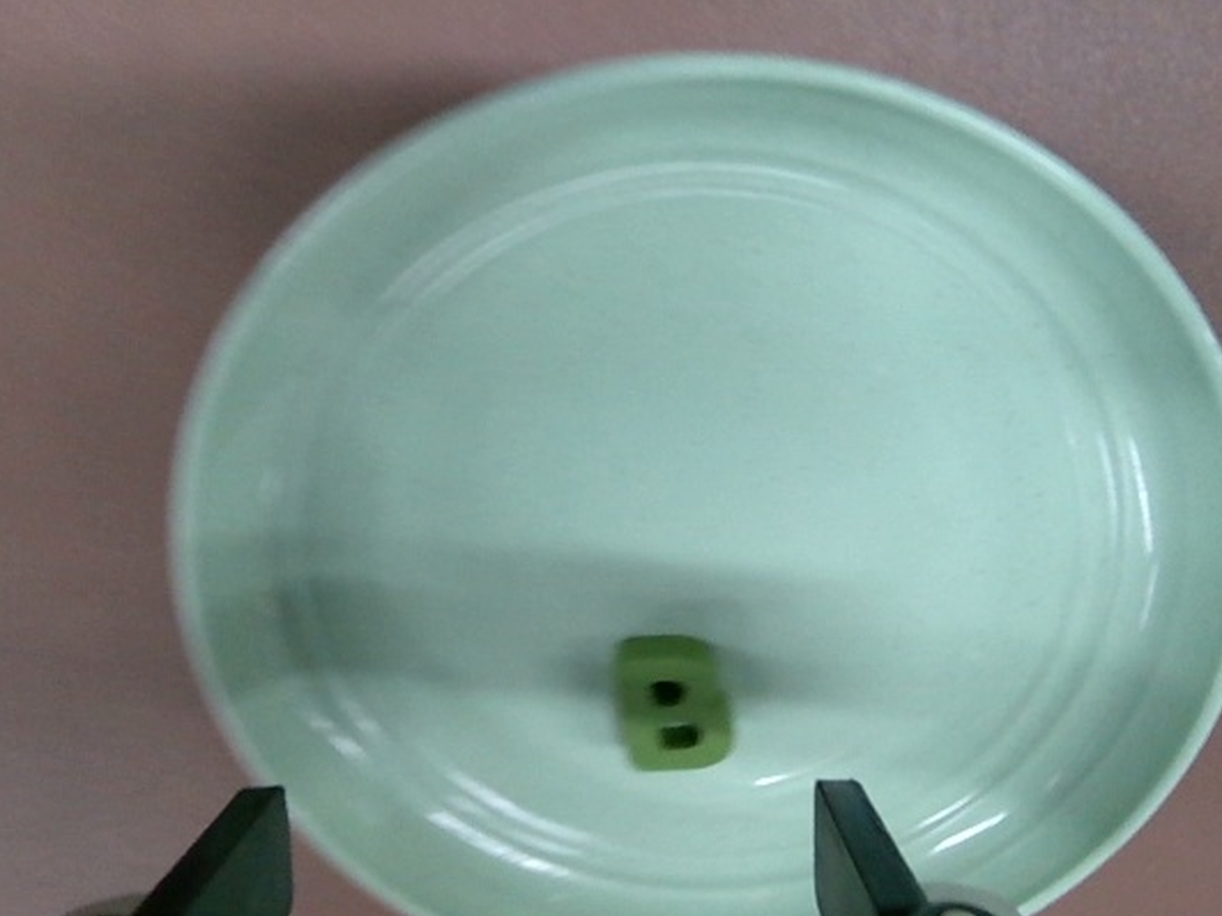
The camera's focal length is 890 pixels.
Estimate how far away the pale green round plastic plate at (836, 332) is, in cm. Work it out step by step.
True span ≈ 19.3 cm
Opposite edges: (210, 702), (1216, 343)
Apparent span = √((1216 − 210)² + (702 − 343)²) = 1068 px
Distance from the camera = focal length × true span / apparent span = 890 × 19.3 / 1068 = 16.1 cm
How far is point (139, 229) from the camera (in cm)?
17.3
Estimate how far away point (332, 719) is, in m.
0.195
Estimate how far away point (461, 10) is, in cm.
15.4
